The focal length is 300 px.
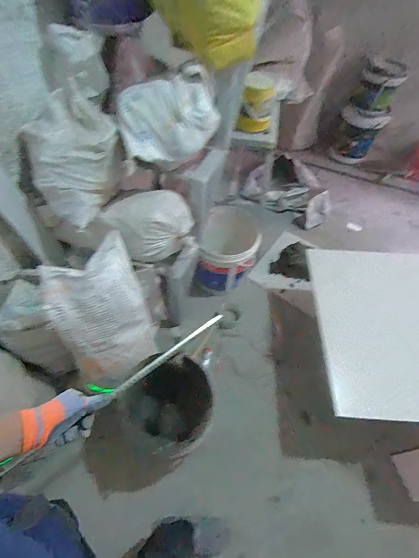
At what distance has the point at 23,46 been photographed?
0.614m

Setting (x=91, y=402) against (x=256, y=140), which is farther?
(x=256, y=140)

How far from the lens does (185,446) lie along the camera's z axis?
1061mm

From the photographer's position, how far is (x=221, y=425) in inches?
44.88

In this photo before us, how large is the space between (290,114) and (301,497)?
1.708 meters

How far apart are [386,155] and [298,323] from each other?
1245 millimetres

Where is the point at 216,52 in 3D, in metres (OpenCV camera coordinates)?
(0.014, -0.511, 0.648)

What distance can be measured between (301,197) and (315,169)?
1.017ft

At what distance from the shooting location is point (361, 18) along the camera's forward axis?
133.7 cm

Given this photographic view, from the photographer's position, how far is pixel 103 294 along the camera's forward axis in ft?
2.638

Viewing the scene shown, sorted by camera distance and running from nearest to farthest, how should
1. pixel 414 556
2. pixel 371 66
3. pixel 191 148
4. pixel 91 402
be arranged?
pixel 91 402 → pixel 191 148 → pixel 414 556 → pixel 371 66

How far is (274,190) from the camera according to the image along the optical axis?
153.1cm

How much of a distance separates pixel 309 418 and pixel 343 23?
66.81 inches

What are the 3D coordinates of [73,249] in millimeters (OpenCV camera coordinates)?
(-472, -104, 987)

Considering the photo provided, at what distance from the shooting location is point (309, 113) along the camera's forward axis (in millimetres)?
1571

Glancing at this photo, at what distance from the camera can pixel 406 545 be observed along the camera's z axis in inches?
36.29

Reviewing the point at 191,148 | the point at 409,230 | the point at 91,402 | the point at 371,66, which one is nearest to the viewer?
the point at 91,402

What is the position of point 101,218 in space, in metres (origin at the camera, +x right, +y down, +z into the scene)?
(-0.313, -0.176, 0.828)

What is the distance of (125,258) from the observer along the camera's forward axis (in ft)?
2.920

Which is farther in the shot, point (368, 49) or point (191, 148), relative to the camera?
point (368, 49)

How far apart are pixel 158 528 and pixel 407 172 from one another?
2055mm

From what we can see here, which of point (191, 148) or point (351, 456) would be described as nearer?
point (191, 148)

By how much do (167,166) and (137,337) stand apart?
1.802 feet
